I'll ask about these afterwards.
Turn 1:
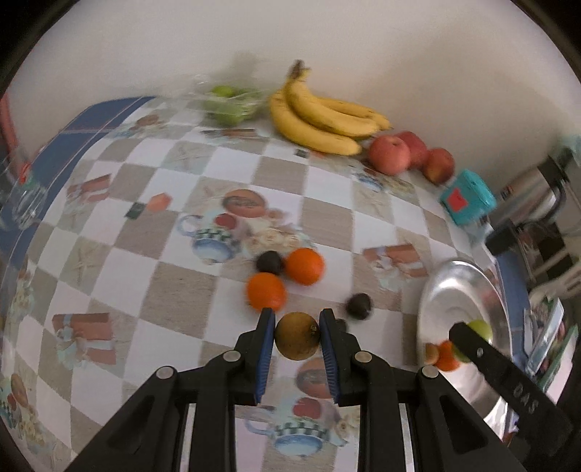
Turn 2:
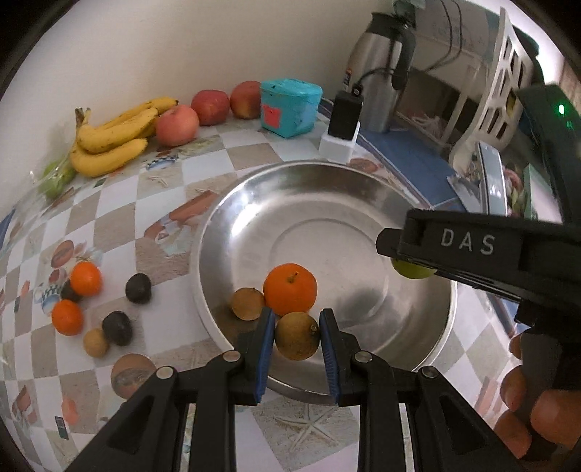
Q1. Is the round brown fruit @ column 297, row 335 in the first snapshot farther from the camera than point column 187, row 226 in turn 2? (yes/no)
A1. no

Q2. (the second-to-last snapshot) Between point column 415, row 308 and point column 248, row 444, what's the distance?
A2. 0.23 metres

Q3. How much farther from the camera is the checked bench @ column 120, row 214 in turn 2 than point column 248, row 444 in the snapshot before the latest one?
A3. 0.07 metres

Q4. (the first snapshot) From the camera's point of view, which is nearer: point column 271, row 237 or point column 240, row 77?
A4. point column 271, row 237

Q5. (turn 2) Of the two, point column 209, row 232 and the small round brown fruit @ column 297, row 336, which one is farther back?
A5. point column 209, row 232

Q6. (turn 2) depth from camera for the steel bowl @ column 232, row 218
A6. 0.20 metres

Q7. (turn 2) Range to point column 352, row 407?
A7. 0.14 metres

